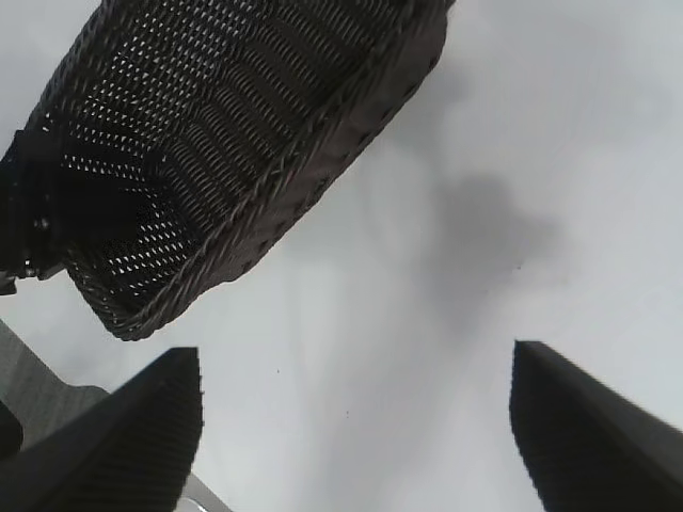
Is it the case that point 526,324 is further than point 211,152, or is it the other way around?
point 211,152

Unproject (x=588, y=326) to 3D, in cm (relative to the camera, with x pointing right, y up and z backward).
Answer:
(12.9, -4.4, -29.2)

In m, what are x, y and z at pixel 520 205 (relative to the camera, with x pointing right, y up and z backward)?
(0.100, 0.022, -0.314)

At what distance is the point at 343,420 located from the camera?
35.0cm

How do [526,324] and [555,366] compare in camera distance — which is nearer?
[555,366]

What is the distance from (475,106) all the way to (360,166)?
83mm

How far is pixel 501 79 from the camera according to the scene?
326mm

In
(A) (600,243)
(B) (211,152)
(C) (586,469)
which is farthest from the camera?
(B) (211,152)

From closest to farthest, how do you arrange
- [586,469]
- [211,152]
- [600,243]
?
[586,469]
[600,243]
[211,152]

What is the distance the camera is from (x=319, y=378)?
361 millimetres

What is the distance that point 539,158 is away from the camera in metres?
0.31

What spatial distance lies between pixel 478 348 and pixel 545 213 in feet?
0.28

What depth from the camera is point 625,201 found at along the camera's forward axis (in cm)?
29.0

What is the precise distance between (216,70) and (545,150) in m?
0.23

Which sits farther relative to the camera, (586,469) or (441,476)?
(441,476)

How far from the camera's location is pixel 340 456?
0.35 meters

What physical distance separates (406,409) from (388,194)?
134 millimetres

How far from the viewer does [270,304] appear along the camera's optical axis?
38.6 cm

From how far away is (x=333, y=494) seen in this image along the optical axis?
35.2 cm

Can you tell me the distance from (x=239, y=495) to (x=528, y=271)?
9.92 inches

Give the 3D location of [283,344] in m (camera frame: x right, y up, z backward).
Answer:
(-0.043, -0.069, -0.377)

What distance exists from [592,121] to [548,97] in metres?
0.03

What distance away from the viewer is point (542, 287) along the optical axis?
0.30 meters
